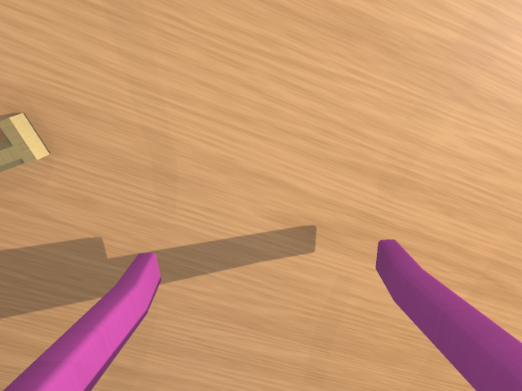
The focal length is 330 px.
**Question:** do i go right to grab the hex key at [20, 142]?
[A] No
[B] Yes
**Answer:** A

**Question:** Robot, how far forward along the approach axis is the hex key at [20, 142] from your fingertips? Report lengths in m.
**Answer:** 0.010 metres.

